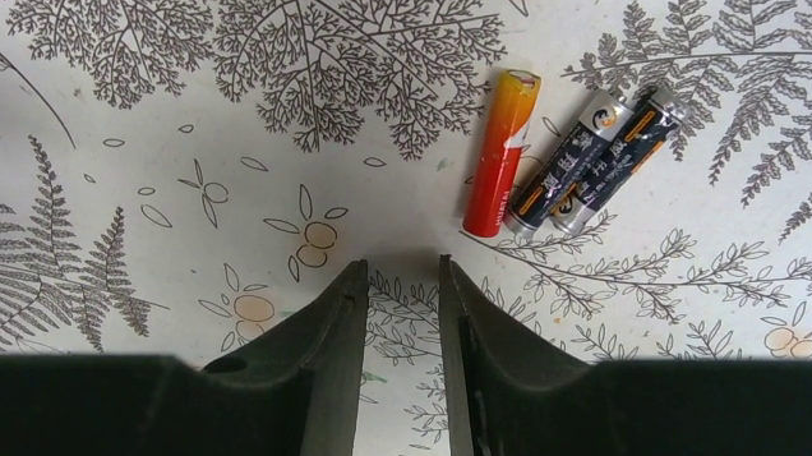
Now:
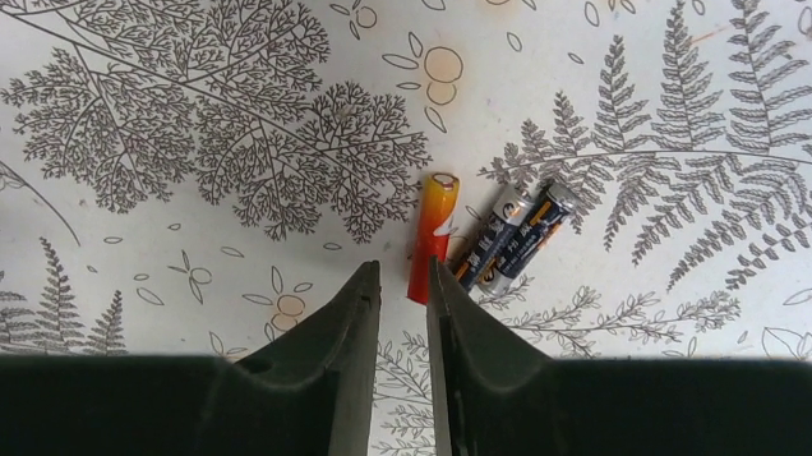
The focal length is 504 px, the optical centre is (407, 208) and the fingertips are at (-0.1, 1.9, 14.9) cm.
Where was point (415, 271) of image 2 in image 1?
[474, 198]
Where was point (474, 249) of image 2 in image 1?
[551, 170]
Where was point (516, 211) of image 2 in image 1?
[611, 120]
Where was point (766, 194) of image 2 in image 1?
out of view
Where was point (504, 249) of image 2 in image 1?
[589, 172]
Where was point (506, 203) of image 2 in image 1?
[598, 110]
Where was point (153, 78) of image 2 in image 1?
out of view
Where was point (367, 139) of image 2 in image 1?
[427, 21]
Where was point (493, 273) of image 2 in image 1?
[571, 203]
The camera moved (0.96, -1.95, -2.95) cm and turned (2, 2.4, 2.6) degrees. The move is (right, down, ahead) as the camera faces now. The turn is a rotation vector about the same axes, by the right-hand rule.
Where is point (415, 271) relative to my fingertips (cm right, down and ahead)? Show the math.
Same point in image 1: (474, 198)
Lens distortion: small
Without the rotation = (474, 198) rotated by (-2, -2.4, -2.6) degrees = (452, 213)
Disparity in y = 213 - 271 = -58 px
Pixels from centre = 213 - 208 = 5 px
Depth = (focal length · move down - pixels from centre · move ahead) / disparity = (504 · (-1.95) - 5 · (-2.95)) / (-58) = (-982.8 - (-14.75)) / (-58) = -968.05 / (-58) = 16.7 cm
Right of the camera = (x - centre x) · depth / focal length = (415 - 407) · 16.7 / 504 = 0.3 cm
Down from the camera = (y - centre y) · depth / focal length = (271 - 208) · 16.7 / 504 = 2.1 cm
From the fingertips = (right, down, depth) - fingertips = (0.3, 2.1, 16.7) - (-0.1, 1.9, 14.9) = (0.4, 0.2, 1.8) cm
Would the fingertips close on that exact spot? maybe
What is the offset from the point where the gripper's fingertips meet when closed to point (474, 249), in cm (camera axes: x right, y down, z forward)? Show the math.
Same point in image 1: (551, 170)
Lens distortion: small
Without the rotation = (551, 170) rotated by (-2, -2.4, -2.6) degrees = (527, 182)
Disparity in y = 182 - 249 = -67 px
Pixels from centre = 182 - 208 = -26 px
Depth = (focal length · move down - pixels from centre · move ahead) / disparity = (504 · (-1.95) - (-26) · (-2.95)) / (-67) = (-982.8 - 76.7) / (-67) = -1059.5 / (-67) = 15.8 cm
Right of the camera = (x - centre x) · depth / focal length = (474 - 407) · 15.8 / 504 = 2.1 cm
Down from the camera = (y - centre y) · depth / focal length = (249 - 208) · 15.8 / 504 = 1.3 cm
From the fingertips = (right, down, depth) - fingertips = (2.1, 1.3, 15.8) - (-0.1, 1.9, 14.9) = (2.2, -0.6, 0.9) cm
Would the fingertips close on that exact spot? maybe
